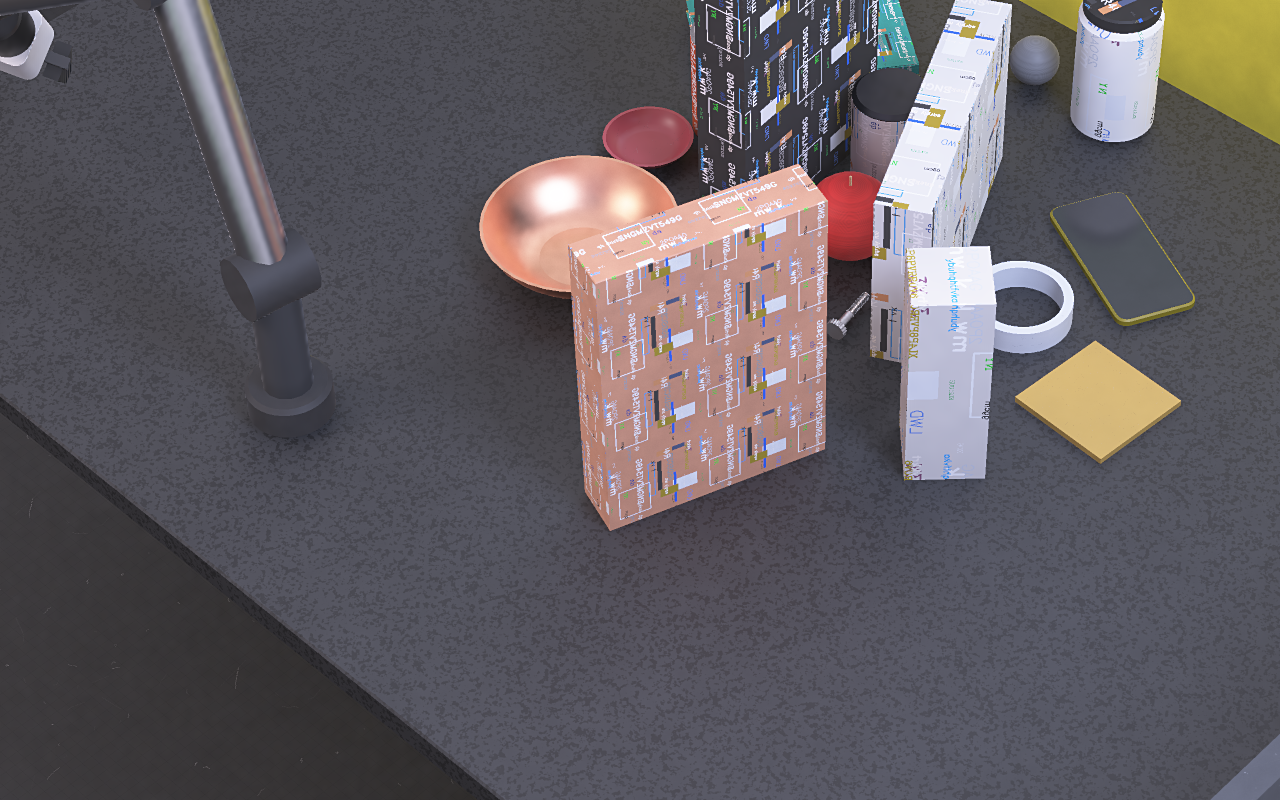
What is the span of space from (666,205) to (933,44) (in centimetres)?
37.4

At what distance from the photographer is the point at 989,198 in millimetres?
2949

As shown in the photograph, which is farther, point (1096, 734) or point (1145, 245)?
point (1145, 245)

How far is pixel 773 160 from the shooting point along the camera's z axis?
9.449ft

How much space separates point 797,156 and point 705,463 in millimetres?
377

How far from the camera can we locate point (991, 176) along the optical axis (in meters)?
2.946

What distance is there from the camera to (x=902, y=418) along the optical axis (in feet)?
8.878

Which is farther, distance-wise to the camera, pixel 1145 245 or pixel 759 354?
pixel 1145 245

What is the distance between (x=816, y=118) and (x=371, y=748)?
89.8 centimetres

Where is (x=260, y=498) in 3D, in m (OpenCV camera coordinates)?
(-0.325, 0.084, 2.718)

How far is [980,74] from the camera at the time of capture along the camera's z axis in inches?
109.78

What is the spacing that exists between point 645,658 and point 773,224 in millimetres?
369

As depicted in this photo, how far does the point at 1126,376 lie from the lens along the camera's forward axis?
2775mm

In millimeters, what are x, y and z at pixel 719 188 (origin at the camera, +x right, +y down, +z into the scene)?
(72, -192, 2887)

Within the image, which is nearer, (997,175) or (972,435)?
(972,435)

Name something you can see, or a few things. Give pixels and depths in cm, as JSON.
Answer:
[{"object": "box", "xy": [701, 344], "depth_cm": 257.2}, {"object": "bowl", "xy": [563, 214], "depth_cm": 294.1}]

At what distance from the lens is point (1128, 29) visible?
2.895 m

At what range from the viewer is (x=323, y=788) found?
3.337 m
